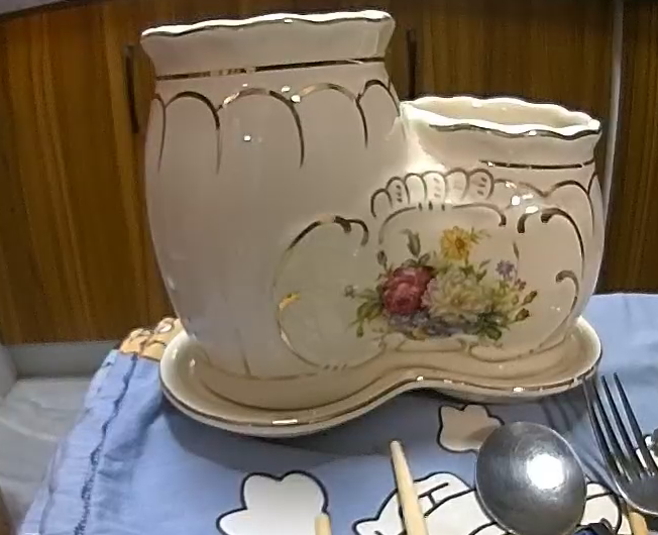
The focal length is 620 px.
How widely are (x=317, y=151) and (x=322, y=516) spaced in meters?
0.11

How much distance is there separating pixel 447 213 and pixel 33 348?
3.854ft

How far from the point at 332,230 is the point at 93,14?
3.083 feet

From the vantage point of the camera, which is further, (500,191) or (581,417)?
(581,417)

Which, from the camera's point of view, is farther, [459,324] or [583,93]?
[583,93]

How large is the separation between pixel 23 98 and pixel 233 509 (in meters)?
1.00

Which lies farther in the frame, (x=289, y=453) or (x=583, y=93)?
(x=583, y=93)

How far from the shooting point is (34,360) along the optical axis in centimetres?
118.2

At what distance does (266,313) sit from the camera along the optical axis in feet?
0.63

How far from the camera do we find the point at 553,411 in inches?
9.47

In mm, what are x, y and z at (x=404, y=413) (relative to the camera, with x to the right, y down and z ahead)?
(30, 56, 237)

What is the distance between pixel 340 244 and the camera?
0.615 ft

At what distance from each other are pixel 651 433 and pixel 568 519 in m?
0.07

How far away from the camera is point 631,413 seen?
0.23m

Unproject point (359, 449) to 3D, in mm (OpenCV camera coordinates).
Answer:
(11, 66, 220)

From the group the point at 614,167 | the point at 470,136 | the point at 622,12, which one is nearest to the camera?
the point at 470,136

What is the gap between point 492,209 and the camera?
7.89 inches

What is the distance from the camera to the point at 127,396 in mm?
242

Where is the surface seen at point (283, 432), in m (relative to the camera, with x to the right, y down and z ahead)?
(-0.016, 0.056, 0.205)

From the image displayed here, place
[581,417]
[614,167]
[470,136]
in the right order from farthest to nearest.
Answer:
[614,167], [581,417], [470,136]

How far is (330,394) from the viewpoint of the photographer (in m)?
0.22

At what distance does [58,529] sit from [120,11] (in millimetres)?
951

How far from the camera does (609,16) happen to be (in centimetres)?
95.2
